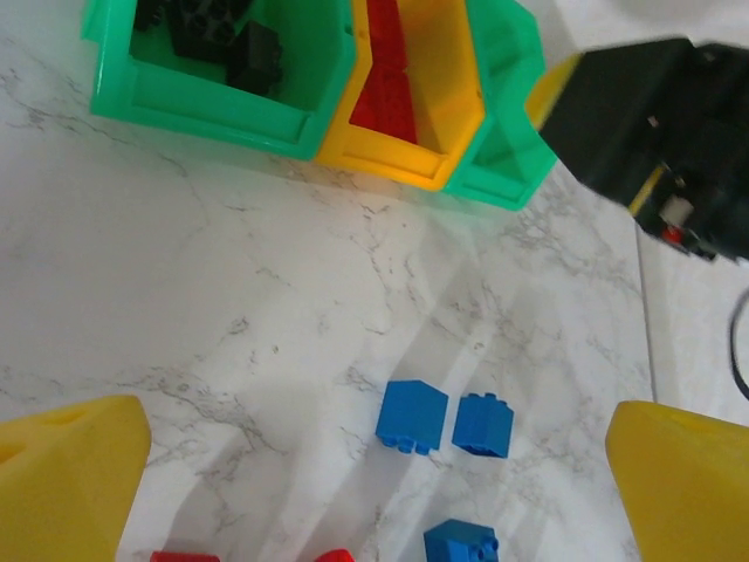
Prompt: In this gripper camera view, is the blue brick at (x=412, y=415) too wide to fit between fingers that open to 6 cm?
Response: No

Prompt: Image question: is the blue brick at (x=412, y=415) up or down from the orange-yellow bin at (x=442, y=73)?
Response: down

